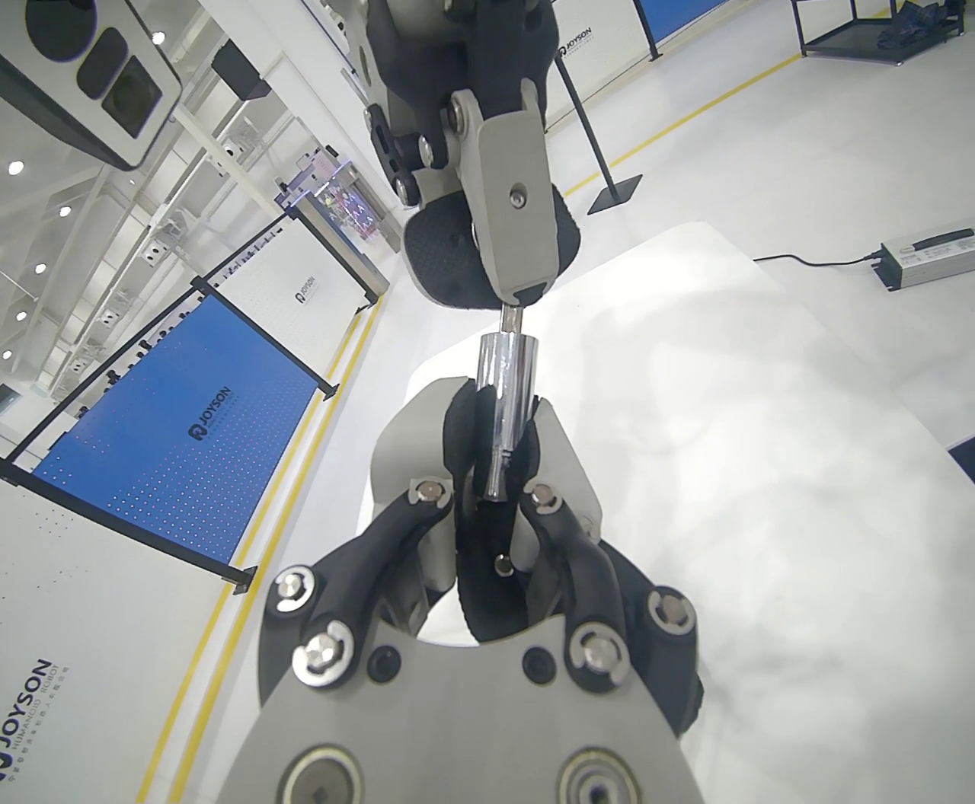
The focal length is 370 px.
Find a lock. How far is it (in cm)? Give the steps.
Location: (505, 379)
Edges: (494, 502), (512, 306)
Size in pixels = sqrt((512 - 494)^2 + (502 - 306)^2) = 197 px
Real size: about 6.1 cm
Distance = focal length * real size / size in pixels = 370 * 6.1 / 197 = 11.5 cm
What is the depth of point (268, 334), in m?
2.665
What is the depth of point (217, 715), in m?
1.400
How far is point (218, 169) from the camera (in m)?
4.611
